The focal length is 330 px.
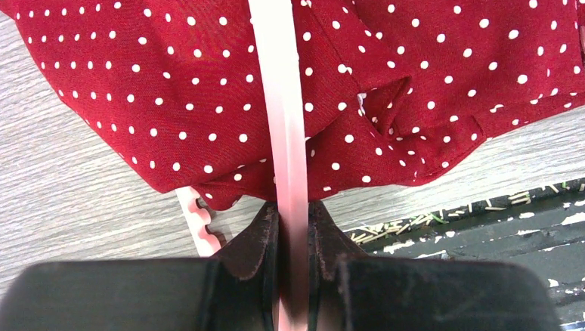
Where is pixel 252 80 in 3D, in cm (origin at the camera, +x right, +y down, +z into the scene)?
(-1.5, -3.2, 12.5)

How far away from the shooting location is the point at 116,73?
134mm

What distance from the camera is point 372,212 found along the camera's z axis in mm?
166

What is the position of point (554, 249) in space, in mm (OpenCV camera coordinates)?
(127, 41, 154)

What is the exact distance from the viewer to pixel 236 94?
127 millimetres

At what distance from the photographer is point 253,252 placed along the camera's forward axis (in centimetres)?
8.6

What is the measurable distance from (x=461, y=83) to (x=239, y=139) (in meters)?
0.09

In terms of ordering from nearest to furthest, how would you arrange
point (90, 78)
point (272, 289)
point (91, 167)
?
point (272, 289) < point (90, 78) < point (91, 167)

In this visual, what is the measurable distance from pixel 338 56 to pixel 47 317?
0.11 meters

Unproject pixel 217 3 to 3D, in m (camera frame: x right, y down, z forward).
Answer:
(-0.028, -0.061, 0.123)

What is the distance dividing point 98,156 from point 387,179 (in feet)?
0.52

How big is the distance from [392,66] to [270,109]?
5.2 centimetres

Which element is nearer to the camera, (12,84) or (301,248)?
(301,248)

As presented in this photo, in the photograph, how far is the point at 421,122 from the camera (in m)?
0.14

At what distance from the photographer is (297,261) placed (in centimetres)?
11.5

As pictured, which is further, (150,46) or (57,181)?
(57,181)

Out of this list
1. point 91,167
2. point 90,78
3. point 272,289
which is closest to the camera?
point 272,289

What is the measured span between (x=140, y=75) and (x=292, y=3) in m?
0.07

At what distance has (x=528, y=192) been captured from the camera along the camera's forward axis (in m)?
0.15

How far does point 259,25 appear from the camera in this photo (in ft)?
0.34

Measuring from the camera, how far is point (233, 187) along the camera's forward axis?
0.456 feet

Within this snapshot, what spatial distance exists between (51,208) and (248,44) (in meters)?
0.16

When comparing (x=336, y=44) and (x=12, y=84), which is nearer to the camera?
(x=336, y=44)
